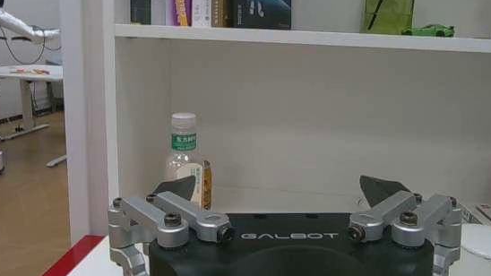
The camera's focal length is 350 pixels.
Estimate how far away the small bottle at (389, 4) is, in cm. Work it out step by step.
Physical span ≈ 8.9 cm
Opposite edges: (365, 2), (413, 7)
Apparent span = sqrt((413 - 365)^2 + (7 - 2)^2) = 48 px
Depth = focal length * physical span / apparent span = 350 * 8.9 / 48 = 64.9 cm
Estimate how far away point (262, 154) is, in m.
0.784
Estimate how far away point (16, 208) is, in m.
2.197
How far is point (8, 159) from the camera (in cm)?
295.3
